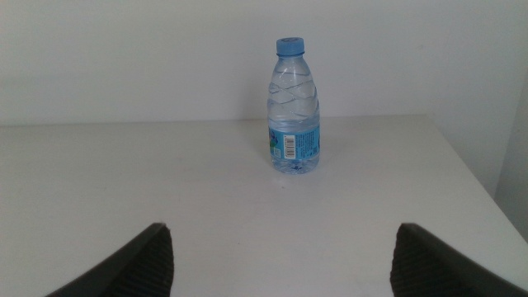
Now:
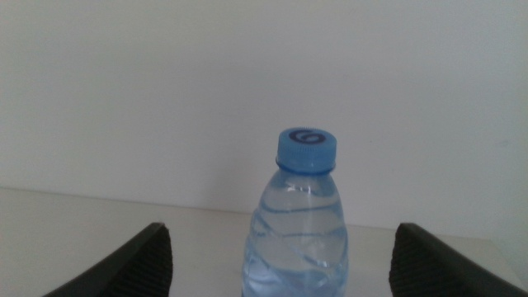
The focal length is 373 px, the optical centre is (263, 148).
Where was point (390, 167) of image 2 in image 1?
[352, 72]
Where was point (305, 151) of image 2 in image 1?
[288, 45]
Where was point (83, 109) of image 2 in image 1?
[157, 61]
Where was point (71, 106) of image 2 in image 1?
[150, 61]
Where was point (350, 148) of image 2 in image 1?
[325, 64]
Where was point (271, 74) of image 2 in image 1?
[270, 22]
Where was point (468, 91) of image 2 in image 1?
[390, 16]
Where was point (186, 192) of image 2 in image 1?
[226, 109]
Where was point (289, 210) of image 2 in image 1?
[285, 77]
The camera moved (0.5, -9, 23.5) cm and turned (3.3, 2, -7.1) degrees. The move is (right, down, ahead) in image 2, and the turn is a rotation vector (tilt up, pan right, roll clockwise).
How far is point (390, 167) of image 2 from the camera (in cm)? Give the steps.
In image 1: (352, 72)
Lens distortion: small
Without the rotation = (352, 72) rotated by (-3.3, -2, 7.1) degrees = (345, 105)
Shift in y = 105 - 167 = -62 px
Pixels from centre = 105 - 148 = -43 px
Depth = (focal length × move down - pixels from centre × move ahead) / shift = (373 × (-9) - (-43) × 23.5) / (-62) = (-3357 - (-1010.5)) / (-62) = -2346.5 / (-62) = 37.8 cm
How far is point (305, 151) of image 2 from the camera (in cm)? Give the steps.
In image 1: (288, 45)
Lens distortion: small
Without the rotation = (288, 45) rotated by (-3.3, -2, 7.1) degrees = (286, 71)
Shift in y = 71 - 151 = -80 px
Pixels from centre = 71 - 148 = -77 px
Depth = (focal length × move down - pixels from centre × move ahead) / shift = (373 × (-9) - (-77) × 23.5) / (-80) = (-3357 - (-1809.5)) / (-80) = -1547.5 / (-80) = 19.3 cm
